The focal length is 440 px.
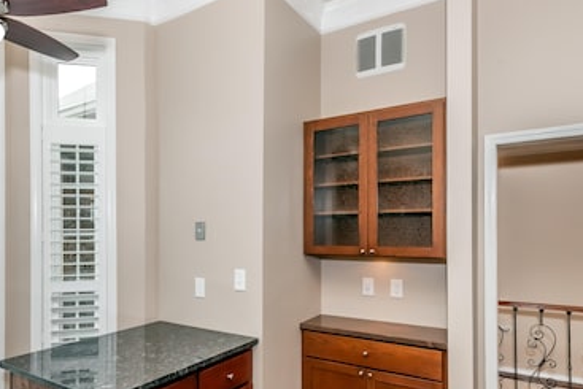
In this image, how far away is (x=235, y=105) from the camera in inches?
110

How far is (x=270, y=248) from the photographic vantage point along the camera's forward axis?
8.85 feet

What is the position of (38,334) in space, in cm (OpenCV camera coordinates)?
(-169, 93, 265)

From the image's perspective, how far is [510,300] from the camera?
428cm

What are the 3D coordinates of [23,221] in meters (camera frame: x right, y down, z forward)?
(-1.76, 0.18, 2.68)

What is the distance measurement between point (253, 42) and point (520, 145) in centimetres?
174

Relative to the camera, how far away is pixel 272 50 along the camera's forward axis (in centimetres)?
285

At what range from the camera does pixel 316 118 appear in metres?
3.45

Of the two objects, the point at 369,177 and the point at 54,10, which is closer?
the point at 54,10

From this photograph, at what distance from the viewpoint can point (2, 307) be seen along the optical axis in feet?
8.18

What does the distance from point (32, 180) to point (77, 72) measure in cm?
84

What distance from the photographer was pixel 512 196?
4398 millimetres

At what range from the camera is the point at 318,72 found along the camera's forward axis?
3515 mm

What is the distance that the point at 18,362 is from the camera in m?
1.93

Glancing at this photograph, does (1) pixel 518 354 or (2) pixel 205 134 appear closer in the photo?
(2) pixel 205 134

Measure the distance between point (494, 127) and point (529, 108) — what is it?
0.20m

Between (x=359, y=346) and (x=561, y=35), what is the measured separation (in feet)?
7.09

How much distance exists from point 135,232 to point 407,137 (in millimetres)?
1905

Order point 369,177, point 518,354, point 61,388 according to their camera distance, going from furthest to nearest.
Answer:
1. point 518,354
2. point 369,177
3. point 61,388

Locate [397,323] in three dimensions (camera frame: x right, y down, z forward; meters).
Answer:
(0.73, 0.91, 3.06)

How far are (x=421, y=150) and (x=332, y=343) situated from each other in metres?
1.35

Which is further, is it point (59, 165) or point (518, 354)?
point (518, 354)

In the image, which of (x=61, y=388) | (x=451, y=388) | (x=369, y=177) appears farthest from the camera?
(x=369, y=177)
